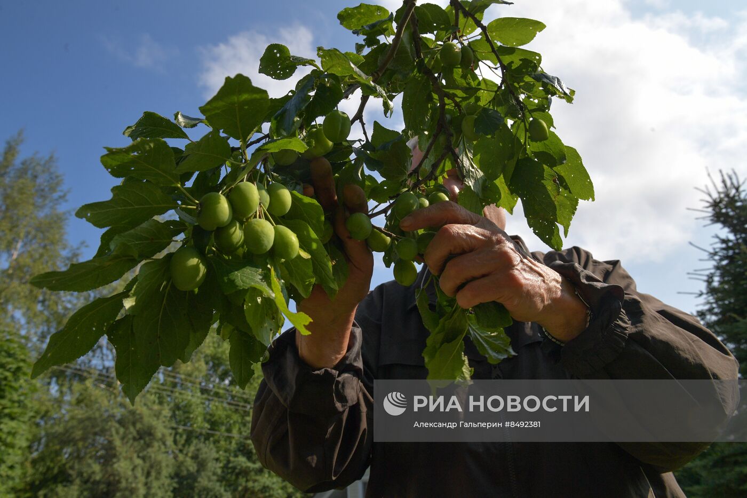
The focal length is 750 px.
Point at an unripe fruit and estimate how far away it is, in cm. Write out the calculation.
Position in the image: (188, 268)
Edges: (185, 247), (189, 290)
Size in the image = sqrt((189 - 185)**2 + (290 - 247)**2) = 43 px
Physical size ~ 3.2 cm
Distance from the camera = focal length * physical size / size in the image = 750 * 3.2 / 43 = 55.8 cm
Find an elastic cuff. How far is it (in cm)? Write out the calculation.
Position in the image: (600, 325)
Edges: (589, 271), (597, 370)
Size in the image = sqrt((597 - 589)**2 + (370 - 271)**2) = 99 px
Physical size ~ 11.4 cm
Distance from the camera = focal length * physical size / size in the image = 750 * 11.4 / 99 = 86.4 cm
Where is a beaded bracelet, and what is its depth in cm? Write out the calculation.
Position in the image: (585, 327)
Edges: (551, 340), (587, 303)
Size in the image = sqrt((587 - 551)**2 + (340 - 303)**2) = 52 px
Physical size ~ 6.2 cm
Distance from the camera = focal length * physical size / size in the image = 750 * 6.2 / 52 = 89.4 cm
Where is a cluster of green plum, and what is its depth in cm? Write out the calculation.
Position in the image: (237, 228)
Edges: (172, 270), (289, 197)
Size in the image = sqrt((289 - 172)**2 + (270 - 197)**2) = 138 px
Physical size ~ 10.9 cm
Distance from the camera = focal length * physical size / size in the image = 750 * 10.9 / 138 = 59.2 cm
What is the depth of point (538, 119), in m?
0.760
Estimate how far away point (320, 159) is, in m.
0.701
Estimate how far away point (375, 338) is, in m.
1.205
